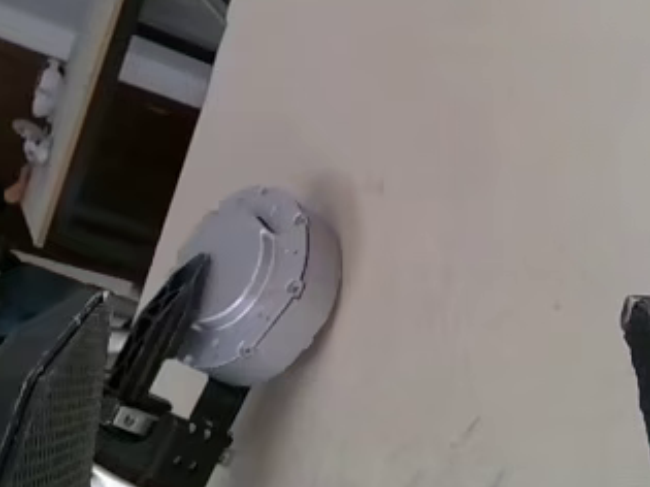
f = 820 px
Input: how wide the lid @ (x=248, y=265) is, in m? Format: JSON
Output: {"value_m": 0.060}
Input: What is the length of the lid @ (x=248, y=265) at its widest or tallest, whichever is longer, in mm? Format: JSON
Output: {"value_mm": 89}
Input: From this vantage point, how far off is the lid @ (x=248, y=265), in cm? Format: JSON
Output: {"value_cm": 35.0}
